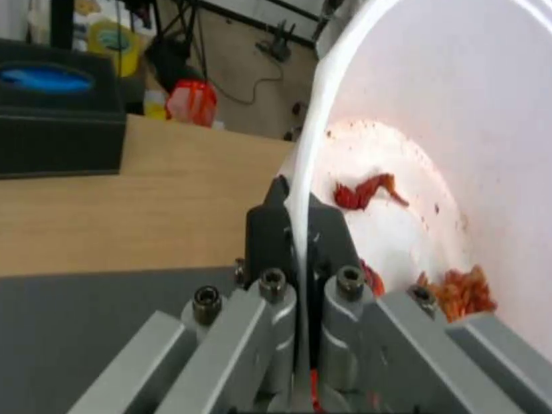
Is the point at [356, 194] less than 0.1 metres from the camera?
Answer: nope
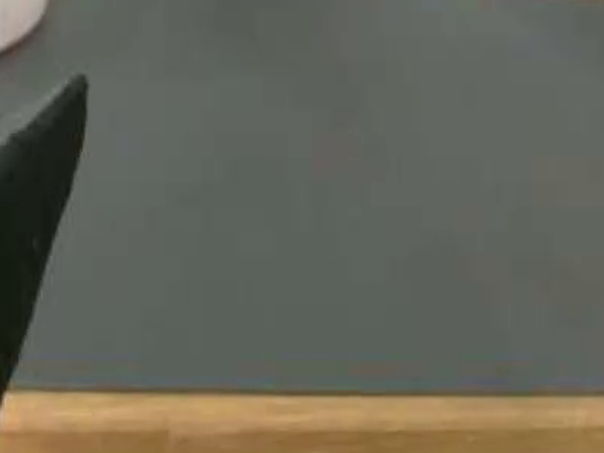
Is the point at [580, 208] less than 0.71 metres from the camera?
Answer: yep
